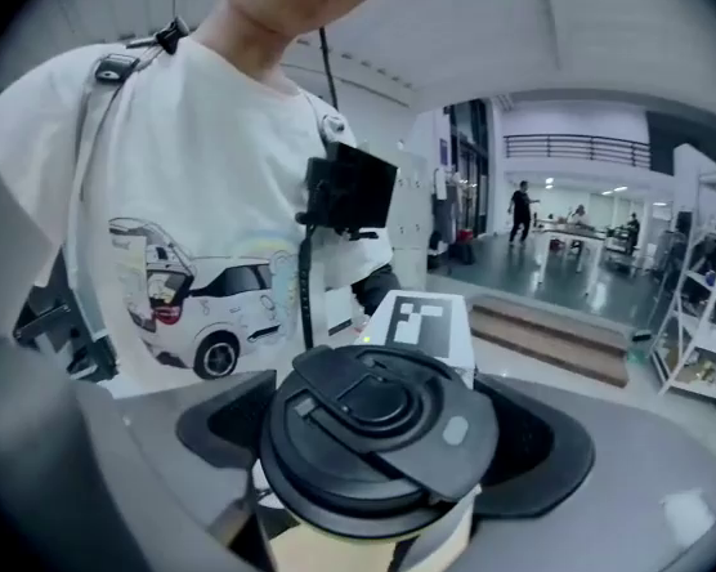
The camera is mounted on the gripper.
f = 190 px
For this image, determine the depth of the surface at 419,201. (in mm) 1892 millimeters
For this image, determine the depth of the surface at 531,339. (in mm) 1329 millimeters
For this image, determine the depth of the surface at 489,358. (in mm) 1378 millimeters
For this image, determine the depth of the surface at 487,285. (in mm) 2100 millimeters
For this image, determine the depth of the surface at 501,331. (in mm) 1522 millimeters
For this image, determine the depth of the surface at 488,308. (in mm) 1767 millimeters
